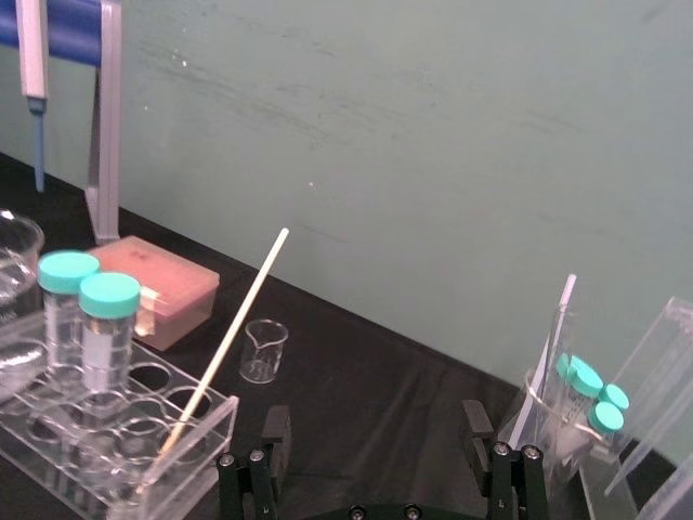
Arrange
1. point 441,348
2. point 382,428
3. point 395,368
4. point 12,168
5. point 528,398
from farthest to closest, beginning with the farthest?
point 441,348 > point 12,168 > point 395,368 > point 382,428 > point 528,398

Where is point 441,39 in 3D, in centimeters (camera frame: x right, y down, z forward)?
(14.5, -36.3, 67.7)

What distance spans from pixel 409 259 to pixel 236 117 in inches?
17.18

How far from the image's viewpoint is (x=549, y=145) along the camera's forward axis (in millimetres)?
671

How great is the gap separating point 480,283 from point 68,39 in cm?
68.7

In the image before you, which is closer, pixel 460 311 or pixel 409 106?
pixel 409 106

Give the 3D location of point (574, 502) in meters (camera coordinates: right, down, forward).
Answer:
(0.202, 0.213, 0.382)

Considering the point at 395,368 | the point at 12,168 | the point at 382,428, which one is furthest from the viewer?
the point at 12,168

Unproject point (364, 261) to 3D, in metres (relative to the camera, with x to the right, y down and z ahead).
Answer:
(0.027, -0.010, 0.842)

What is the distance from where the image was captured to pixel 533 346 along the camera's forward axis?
0.778m

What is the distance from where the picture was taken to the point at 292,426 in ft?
1.224

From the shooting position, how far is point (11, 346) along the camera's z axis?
11.12 inches

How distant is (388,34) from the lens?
0.699 meters

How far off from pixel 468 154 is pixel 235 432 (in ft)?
1.872

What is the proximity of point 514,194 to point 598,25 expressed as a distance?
0.858ft

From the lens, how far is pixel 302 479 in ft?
1.079

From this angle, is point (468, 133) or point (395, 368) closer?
point (395, 368)

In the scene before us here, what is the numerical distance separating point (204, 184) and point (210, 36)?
286 mm

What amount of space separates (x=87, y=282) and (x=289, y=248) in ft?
2.068

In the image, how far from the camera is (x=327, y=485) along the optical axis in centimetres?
33.1

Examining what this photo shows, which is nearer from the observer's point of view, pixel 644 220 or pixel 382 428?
pixel 382 428

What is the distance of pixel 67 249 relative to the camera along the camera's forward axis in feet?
1.662

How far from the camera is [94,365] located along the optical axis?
276 mm
